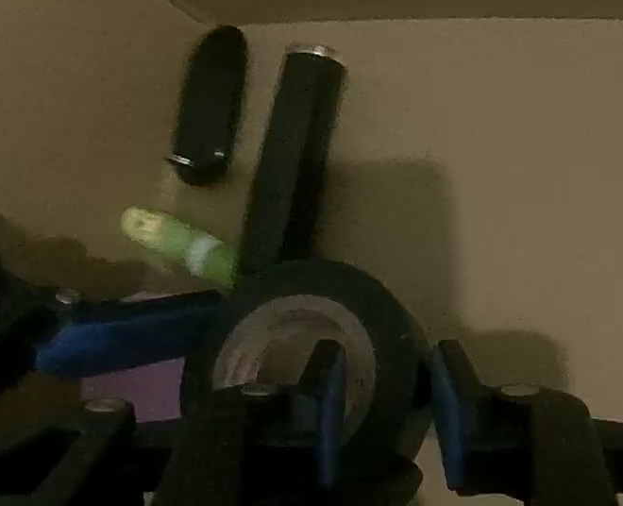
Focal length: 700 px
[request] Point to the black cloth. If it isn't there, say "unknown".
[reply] unknown
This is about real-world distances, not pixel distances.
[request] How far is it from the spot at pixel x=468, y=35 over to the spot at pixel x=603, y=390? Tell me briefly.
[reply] Estimated: 13.4 cm.
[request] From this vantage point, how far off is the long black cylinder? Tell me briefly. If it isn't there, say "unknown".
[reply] It's about 25.6 cm away.
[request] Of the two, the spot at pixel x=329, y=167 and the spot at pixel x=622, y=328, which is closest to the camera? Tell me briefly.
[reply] The spot at pixel x=622, y=328.
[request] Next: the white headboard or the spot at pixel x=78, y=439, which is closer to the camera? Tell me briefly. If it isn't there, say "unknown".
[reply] unknown
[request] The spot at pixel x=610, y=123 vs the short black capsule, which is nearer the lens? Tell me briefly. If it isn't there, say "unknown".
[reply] Going with the spot at pixel x=610, y=123.
